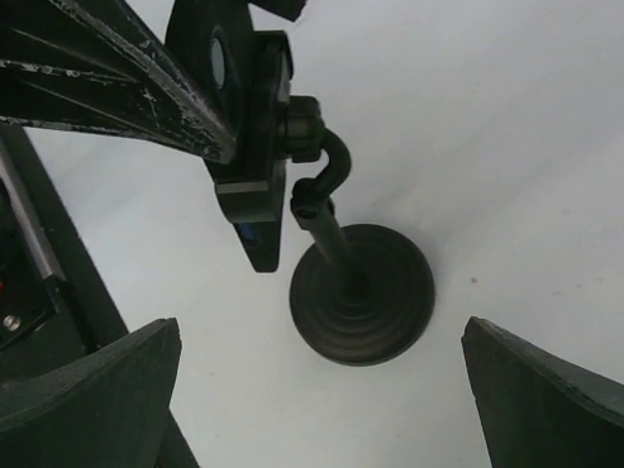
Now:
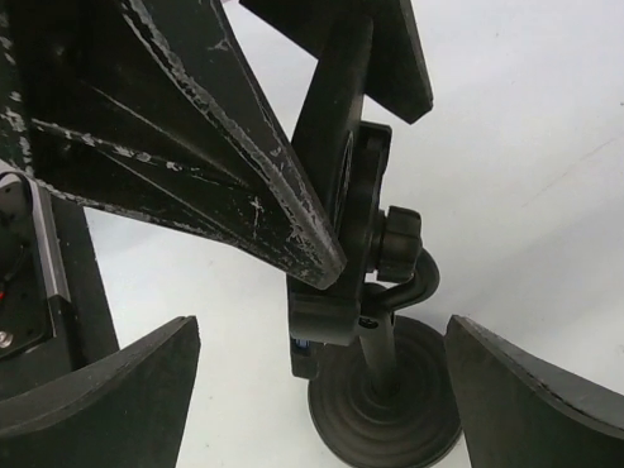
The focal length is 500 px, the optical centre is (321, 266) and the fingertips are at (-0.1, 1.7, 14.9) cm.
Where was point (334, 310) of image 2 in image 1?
[250, 186]
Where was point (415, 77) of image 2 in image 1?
out of view
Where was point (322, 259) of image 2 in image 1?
[213, 134]
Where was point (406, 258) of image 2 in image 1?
[308, 135]
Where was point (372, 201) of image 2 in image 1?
[271, 93]
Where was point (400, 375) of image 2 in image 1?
[366, 272]
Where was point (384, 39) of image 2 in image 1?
out of view
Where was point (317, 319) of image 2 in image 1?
[239, 197]
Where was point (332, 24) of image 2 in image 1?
out of view
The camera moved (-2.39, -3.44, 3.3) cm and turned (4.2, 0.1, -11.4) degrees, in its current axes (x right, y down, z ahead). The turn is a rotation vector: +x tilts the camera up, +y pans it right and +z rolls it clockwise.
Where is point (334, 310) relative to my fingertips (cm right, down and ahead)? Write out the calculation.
Match in image 1: (250, 186)
Lens distortion: small
Corrected for the turn = (250, 186) rotated by (-4.2, -0.1, 11.4) degrees = (263, 211)
Disparity in y = 211 - 310 = -99 px
Pixels from centre = 211 - 266 = -55 px
Depth = (focal length × move down - pixels from centre × move ahead) / disparity = (500 × (-3.44) - (-55) × 3.3) / (-99) = (-1720 - (-181.5)) / (-99) = -1538.5 / (-99) = 15.5 cm
Right of the camera = (x - centre x) × depth / focal length = (334 - 321) × 15.5 / 500 = 0.4 cm
Down from the camera = (y - centre y) × depth / focal length = (310 - 266) × 15.5 / 500 = 1.4 cm
From the fingertips = (right, down, depth) - fingertips = (0.4, 1.4, 15.5) - (-0.1, 1.7, 14.9) = (0.5, -0.3, 0.6) cm
Between the fingers? maybe
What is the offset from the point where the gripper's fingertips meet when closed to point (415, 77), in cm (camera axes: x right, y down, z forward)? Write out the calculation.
Match in image 1: out of view, so can't triangulate
Depth ≈ 17.0 cm
Right of the camera = (x - centre x) × depth / focal length = (415 - 321) × 17.0 / 500 = 3.2 cm
Down from the camera = (y - centre y) × depth / focal length = (77 - 266) × 17.0 / 500 = -6.4 cm
From the fingertips = (right, down, depth) - fingertips = (3.2, -6.4, 17.0) - (-0.1, 1.7, 14.9) = (3.3, -8.1, 2.1) cm
Between the fingers? no
